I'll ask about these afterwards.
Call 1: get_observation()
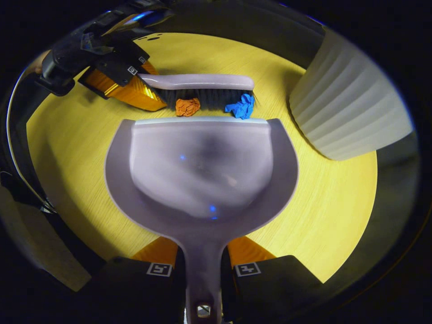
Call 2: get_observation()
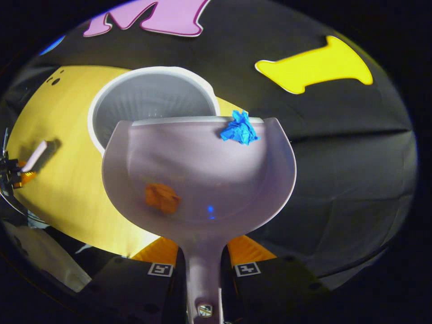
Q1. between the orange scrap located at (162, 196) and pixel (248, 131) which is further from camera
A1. pixel (248, 131)

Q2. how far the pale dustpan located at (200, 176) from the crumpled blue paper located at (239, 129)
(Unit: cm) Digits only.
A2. 7.8

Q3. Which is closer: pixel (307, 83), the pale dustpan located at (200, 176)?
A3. pale dustpan located at (200, 176)

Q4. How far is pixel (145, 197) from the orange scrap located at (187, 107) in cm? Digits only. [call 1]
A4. 13.9

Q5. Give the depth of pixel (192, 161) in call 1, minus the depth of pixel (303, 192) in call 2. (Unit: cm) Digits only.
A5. -37.9

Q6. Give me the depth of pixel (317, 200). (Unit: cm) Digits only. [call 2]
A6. 48.3

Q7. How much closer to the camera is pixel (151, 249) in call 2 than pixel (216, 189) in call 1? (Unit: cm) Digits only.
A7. 7.8

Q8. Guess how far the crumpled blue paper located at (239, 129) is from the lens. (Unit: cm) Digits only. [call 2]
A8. 16.6

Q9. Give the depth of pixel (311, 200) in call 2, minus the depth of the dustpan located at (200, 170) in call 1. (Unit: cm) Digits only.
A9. 34.2

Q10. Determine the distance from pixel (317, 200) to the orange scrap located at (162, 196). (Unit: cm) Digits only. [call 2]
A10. 61.4

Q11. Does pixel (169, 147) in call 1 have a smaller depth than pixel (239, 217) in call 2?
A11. No.

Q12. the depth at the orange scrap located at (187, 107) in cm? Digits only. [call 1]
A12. 17.7

